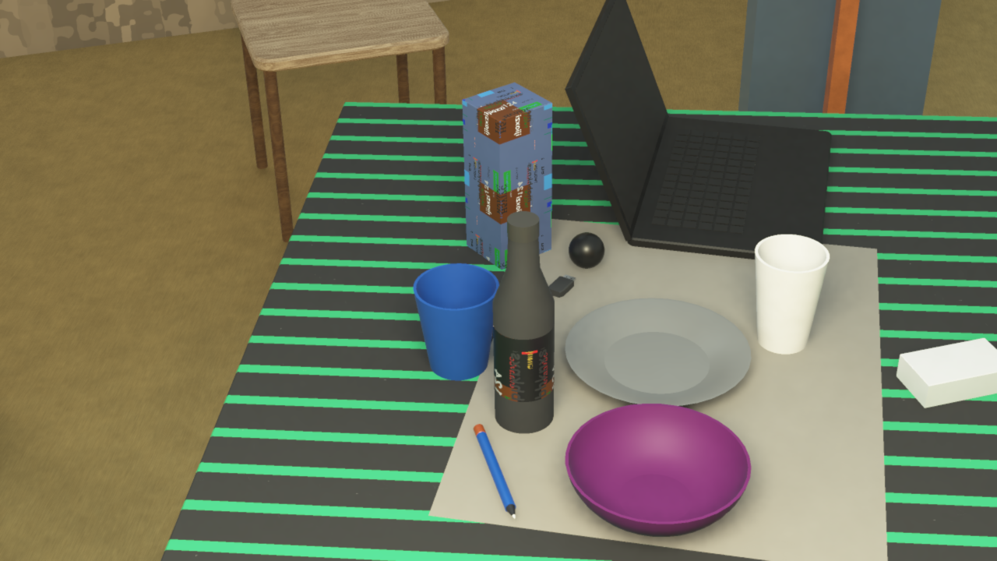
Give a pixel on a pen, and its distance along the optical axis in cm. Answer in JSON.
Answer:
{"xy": [494, 470], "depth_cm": 134.3}

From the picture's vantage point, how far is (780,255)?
4.965 feet

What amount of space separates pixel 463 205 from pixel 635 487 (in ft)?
1.888

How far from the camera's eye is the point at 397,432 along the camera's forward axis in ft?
4.623

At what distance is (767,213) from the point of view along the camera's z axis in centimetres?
174.1

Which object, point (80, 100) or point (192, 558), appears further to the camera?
point (80, 100)

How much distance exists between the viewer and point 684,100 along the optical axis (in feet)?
12.719

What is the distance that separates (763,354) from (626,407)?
0.747 ft

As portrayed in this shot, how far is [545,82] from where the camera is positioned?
13.083 feet

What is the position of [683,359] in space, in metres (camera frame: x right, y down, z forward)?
(0.198, 0.084, 1.499)

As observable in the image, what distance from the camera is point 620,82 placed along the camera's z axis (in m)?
1.788

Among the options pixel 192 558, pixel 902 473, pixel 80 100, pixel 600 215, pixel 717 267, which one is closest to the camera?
pixel 192 558

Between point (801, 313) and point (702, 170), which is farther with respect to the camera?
point (702, 170)

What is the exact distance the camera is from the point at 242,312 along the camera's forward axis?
3029mm

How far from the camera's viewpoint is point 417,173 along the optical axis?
1.866 metres

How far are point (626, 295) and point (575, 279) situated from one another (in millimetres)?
64

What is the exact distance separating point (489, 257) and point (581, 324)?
0.191 metres

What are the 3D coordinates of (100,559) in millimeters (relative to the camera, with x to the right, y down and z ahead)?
(-680, 477, 2399)

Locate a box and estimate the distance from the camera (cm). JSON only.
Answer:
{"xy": [506, 167], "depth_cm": 159.2}
